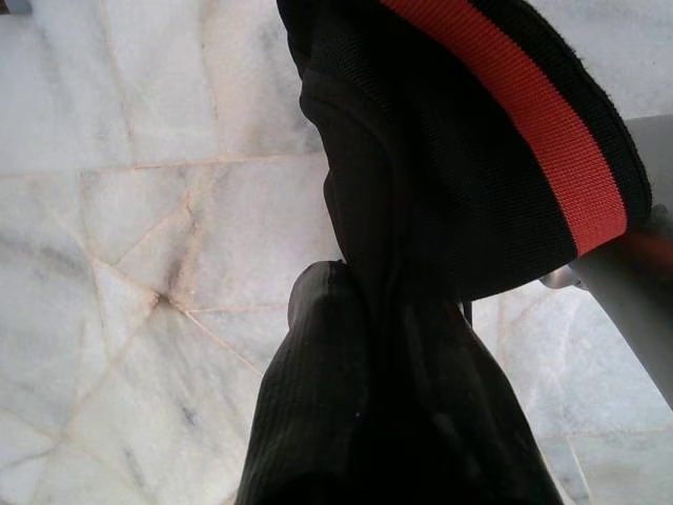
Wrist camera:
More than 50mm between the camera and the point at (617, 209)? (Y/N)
Y
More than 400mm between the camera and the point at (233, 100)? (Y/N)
Y
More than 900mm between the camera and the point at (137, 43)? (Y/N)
N
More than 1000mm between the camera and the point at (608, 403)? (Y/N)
N
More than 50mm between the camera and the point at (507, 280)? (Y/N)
Y
